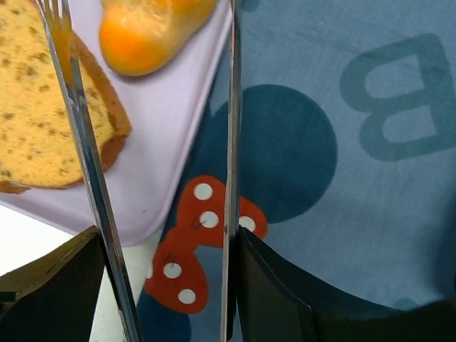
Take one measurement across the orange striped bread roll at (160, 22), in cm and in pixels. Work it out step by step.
True size ≈ 5.0 cm
Endpoints: (101, 22), (205, 22)
Size in the image = 205 − 101 = 104 px
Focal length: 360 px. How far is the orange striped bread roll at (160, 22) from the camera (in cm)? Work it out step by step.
Depth = focal length × true size / size in the image = 360 × 5.0 / 104 = 17.3 cm
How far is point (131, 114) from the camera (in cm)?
19.8
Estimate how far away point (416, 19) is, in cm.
16.4
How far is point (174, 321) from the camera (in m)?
0.21
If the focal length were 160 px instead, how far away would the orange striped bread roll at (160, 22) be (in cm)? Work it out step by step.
Depth = focal length × true size / size in the image = 160 × 5.0 / 104 = 7.7 cm
